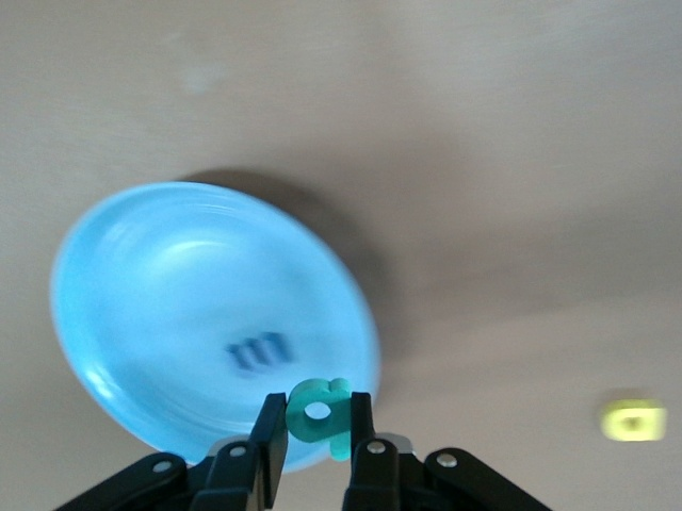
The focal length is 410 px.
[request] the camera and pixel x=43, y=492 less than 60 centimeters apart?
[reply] Yes.
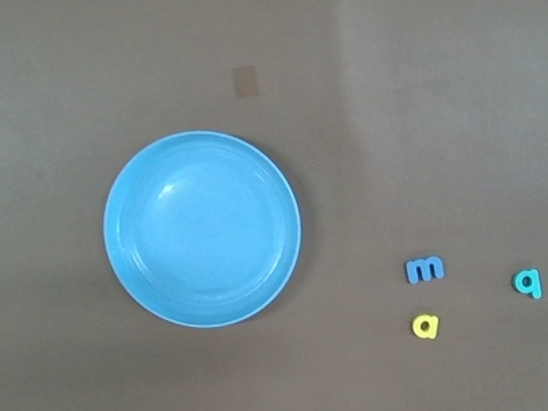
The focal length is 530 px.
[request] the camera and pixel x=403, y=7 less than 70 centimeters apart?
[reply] Yes.
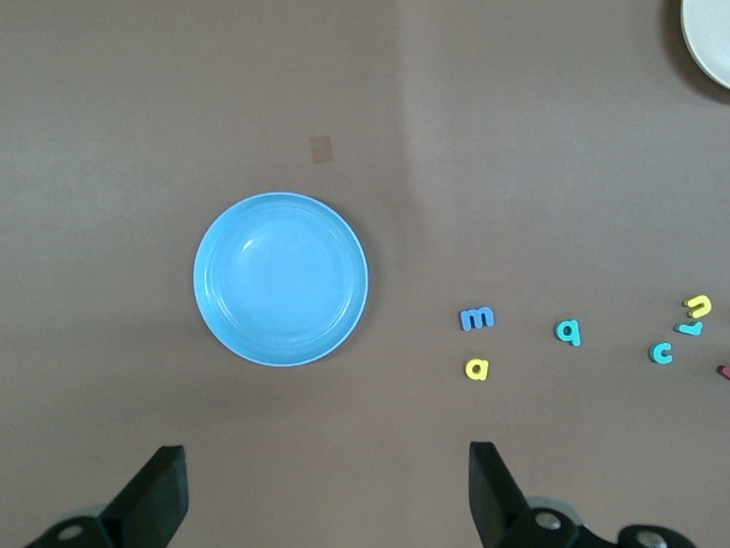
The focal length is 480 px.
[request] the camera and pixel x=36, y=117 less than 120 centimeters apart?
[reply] Yes.
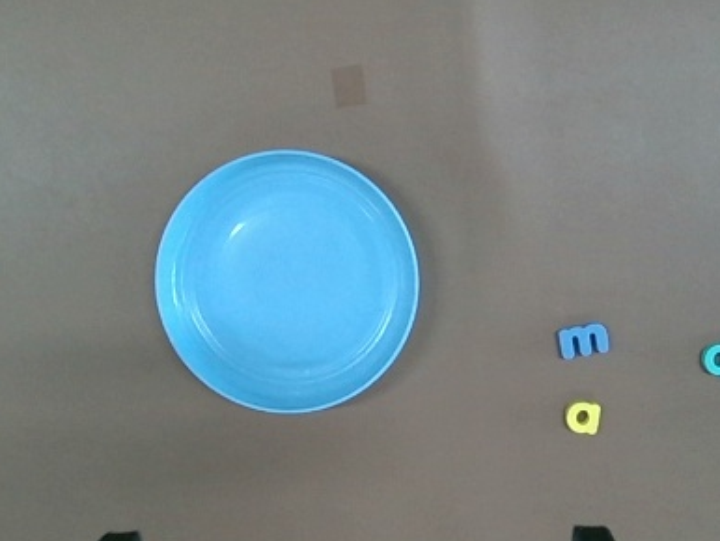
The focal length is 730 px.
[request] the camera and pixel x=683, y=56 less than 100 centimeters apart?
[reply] Yes.
